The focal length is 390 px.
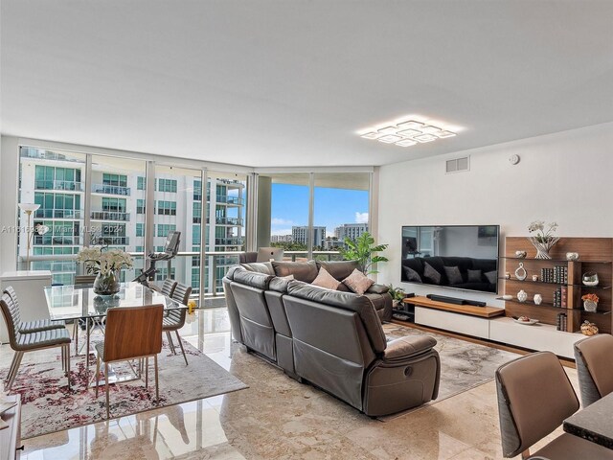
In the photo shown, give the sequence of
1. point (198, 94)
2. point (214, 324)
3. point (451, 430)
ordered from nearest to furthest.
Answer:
point (451, 430) → point (198, 94) → point (214, 324)

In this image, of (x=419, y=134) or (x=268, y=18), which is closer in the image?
(x=268, y=18)

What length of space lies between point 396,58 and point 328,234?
5026 millimetres

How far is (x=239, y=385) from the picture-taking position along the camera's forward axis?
139 inches

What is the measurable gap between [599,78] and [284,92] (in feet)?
8.57

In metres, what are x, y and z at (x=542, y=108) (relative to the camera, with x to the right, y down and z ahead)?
(2.38, -1.22, 3.90)

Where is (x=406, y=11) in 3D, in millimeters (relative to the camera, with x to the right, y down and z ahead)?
(572, -1251, 2209)

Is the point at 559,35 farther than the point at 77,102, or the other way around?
the point at 77,102

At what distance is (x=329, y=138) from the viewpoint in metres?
5.25

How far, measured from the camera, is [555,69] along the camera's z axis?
2.98 m

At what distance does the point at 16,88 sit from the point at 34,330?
2215 millimetres

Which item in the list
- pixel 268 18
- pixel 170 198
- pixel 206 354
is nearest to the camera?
pixel 268 18

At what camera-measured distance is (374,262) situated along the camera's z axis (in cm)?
691

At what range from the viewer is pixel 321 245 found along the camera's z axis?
25.2 feet

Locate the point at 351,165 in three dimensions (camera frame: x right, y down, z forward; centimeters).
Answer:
(86, -122, 731)

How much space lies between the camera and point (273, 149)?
19.6ft

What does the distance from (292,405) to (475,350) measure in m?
2.74

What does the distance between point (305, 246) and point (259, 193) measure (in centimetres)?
144

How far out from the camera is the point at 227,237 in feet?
25.1

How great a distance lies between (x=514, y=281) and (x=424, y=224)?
171cm

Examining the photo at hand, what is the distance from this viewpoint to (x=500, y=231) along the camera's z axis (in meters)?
5.39

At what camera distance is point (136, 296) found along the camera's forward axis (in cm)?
390

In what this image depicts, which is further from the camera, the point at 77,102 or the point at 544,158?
the point at 544,158
